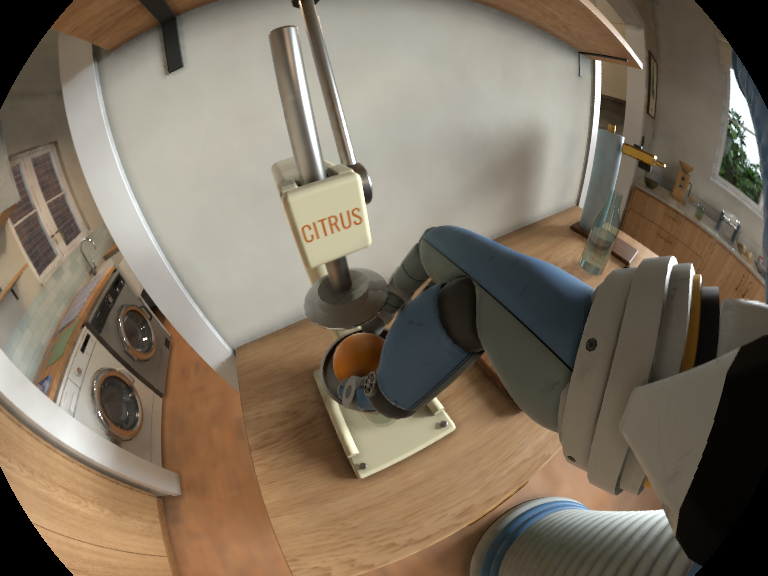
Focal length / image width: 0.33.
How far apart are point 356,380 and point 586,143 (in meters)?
1.12

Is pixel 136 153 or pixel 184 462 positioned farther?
pixel 184 462

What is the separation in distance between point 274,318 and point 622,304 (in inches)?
21.55

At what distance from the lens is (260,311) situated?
478 millimetres

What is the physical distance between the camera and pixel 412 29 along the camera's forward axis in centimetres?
27.6

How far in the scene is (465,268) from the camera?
0.12 meters

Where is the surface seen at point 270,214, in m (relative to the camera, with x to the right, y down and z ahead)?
(-0.188, -0.122, 0.383)

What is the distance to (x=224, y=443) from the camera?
3.608 ft

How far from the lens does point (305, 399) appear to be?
39.5 centimetres

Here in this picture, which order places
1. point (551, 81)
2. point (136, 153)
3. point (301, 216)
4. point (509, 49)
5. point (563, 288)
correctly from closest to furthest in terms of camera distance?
point (563, 288)
point (301, 216)
point (136, 153)
point (509, 49)
point (551, 81)

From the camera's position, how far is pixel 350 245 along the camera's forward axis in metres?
0.15

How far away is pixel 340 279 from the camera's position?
179 mm

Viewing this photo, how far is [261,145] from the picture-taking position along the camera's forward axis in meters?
0.31

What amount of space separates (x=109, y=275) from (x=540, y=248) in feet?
8.22

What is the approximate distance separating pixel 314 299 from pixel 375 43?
1.359 ft

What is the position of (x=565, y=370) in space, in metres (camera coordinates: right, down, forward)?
(0.057, 0.026, 0.063)

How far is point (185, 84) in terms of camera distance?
0.20 metres

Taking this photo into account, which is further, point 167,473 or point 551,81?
point 167,473

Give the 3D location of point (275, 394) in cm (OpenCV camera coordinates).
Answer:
(-19.6, 19.2, 40.4)

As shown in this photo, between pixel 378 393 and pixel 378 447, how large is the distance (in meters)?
0.23

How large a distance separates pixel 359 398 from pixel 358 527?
24.1cm

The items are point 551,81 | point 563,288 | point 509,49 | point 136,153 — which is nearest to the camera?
point 563,288

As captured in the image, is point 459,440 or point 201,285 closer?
point 459,440
